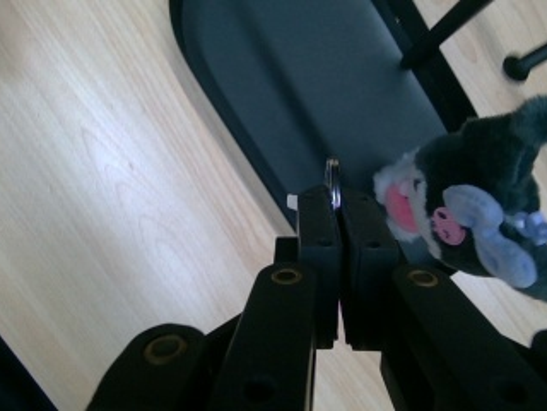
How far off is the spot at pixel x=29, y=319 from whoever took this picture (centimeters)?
29.3 centimeters.
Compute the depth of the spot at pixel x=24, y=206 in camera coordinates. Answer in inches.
11.3 inches.
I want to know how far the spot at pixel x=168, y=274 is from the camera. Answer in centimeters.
29.0 centimeters.
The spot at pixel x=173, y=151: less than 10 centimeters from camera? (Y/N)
N.
